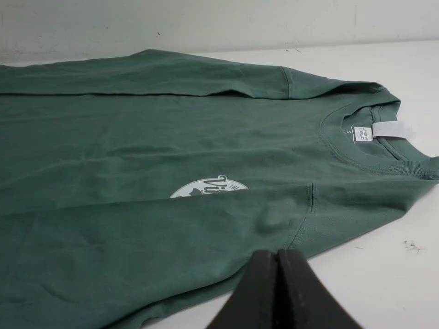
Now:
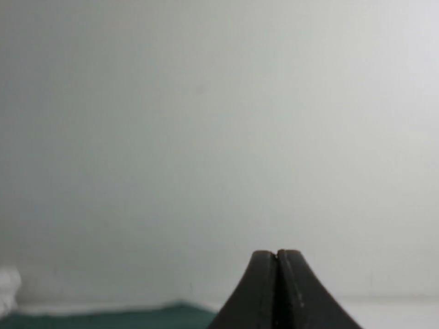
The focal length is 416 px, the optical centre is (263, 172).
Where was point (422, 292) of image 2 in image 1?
[404, 21]
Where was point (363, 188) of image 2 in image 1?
out of view
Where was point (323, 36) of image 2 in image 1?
out of view
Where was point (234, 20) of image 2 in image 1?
out of view
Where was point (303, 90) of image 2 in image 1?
out of view
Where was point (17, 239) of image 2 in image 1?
out of view
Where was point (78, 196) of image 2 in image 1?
out of view
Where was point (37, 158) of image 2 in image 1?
out of view
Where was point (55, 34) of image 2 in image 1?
out of view
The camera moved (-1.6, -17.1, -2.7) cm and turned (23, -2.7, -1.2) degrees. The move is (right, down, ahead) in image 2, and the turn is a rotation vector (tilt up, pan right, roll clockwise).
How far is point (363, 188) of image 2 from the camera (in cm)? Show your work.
Same point in image 1: out of view, so can't triangulate
Depth by eye ≈ 70.1 cm
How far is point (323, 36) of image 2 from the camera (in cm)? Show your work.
Same point in image 1: out of view, so can't triangulate
Depth by eye ≈ 64.0 cm
